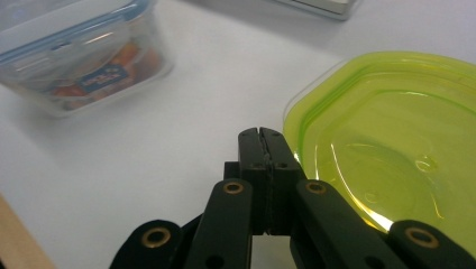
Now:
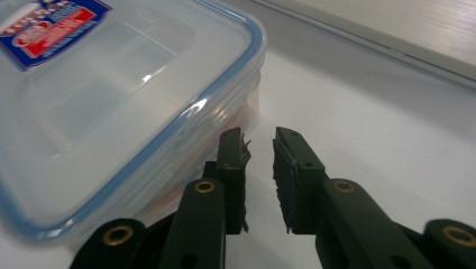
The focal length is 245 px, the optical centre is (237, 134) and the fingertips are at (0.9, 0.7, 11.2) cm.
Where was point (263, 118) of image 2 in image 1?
[176, 68]
